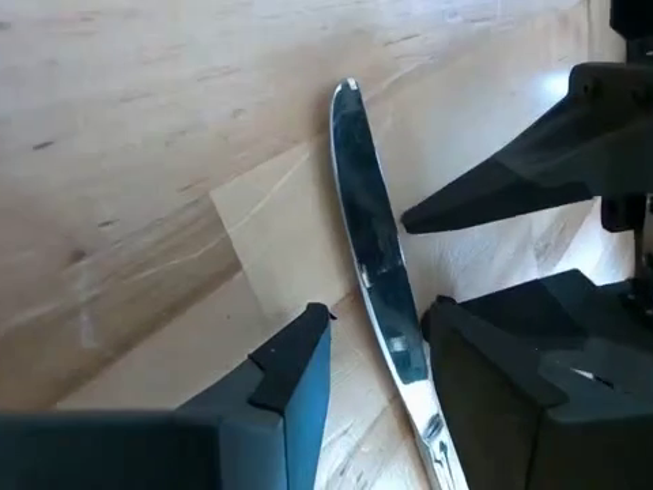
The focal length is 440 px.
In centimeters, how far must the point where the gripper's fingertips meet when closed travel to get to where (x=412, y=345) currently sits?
3.7

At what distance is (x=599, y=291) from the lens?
0.142 metres

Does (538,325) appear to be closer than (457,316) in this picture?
No

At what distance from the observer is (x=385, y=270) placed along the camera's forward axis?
130mm

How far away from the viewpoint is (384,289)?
0.130 metres

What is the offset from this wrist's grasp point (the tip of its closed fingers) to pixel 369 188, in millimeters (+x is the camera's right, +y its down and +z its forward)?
(-3, -36, 14)

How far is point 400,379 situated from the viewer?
139mm

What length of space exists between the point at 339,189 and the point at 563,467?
8.0 cm

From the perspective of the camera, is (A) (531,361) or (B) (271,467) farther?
(A) (531,361)

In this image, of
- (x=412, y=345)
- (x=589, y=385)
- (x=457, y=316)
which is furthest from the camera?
(x=412, y=345)

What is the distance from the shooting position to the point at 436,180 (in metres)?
0.148

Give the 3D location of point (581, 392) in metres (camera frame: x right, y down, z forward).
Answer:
(0.036, 0.021, 0.060)

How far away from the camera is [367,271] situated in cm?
12.6

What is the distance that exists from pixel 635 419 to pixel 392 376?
100 millimetres

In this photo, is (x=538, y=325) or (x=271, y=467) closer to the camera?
(x=271, y=467)

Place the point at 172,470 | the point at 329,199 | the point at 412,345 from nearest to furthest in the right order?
the point at 172,470 → the point at 329,199 → the point at 412,345

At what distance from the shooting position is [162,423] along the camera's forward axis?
0.034 m

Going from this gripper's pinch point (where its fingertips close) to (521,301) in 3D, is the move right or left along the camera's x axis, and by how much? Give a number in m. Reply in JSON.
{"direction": "right", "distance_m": 0.052}

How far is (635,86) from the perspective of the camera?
113mm

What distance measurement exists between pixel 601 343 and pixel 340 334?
0.079 metres

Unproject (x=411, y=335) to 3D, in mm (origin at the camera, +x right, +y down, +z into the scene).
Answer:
(27, 29, 141)

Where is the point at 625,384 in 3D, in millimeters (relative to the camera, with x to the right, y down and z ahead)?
(92, 43, 131)

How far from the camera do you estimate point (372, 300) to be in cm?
12.8

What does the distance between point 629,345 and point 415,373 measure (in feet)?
0.211

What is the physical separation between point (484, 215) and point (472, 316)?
0.042 meters

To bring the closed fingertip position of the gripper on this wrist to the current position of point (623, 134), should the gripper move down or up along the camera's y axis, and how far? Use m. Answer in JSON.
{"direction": "up", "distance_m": 0.049}
